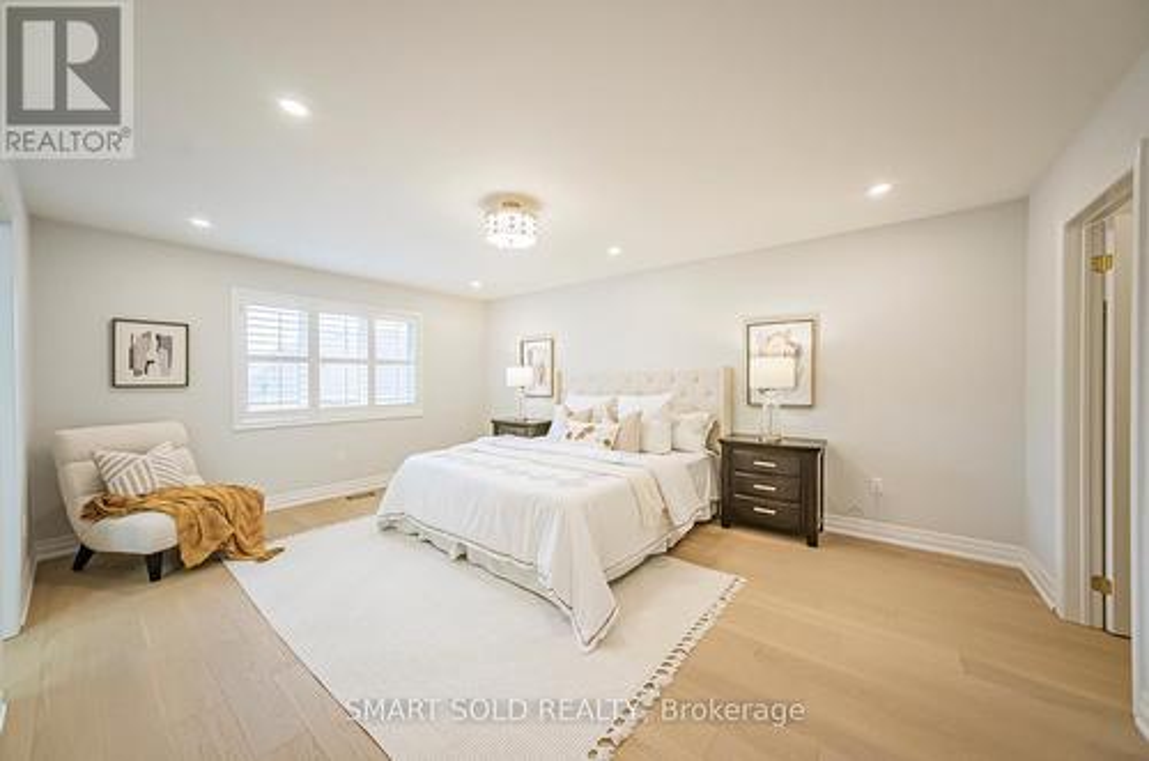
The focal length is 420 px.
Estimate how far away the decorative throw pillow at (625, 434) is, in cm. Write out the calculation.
Edges: (632, 411), (632, 452)
Actual size ≈ 37.6 cm
Size in the image = 452 − 411 = 41 px
Distance from the camera = focal length × actual size ÷ size in the image = 420 × 37.6 ÷ 41 = 385.2 cm
